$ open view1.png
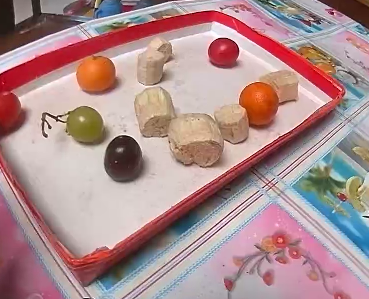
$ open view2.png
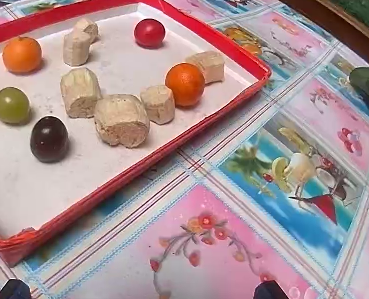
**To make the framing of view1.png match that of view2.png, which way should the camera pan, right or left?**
right

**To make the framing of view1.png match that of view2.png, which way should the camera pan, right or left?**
right

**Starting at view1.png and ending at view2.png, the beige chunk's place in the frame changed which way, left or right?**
left

